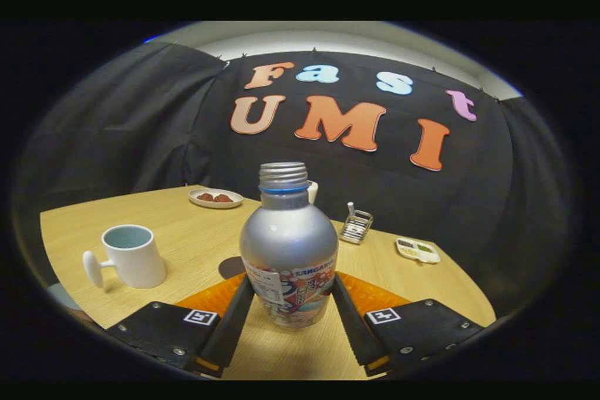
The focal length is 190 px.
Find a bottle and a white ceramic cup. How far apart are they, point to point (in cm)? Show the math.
Bottle: at (288, 235), depth ≈ 10.1 cm
White ceramic cup: at (137, 261), depth ≈ 17.9 cm
Offset across the image ≈ 20.0 cm
Depth offset = 17.9 − 10.1 = 7.8 cm
Distance = √(offset across the image² + depth offset²) = √(20.0² + 7.8²) = 21.5 cm
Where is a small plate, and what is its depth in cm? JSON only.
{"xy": [209, 191], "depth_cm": 76.9}
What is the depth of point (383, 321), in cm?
6.8
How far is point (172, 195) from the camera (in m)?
0.663
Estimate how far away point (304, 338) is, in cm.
18.6
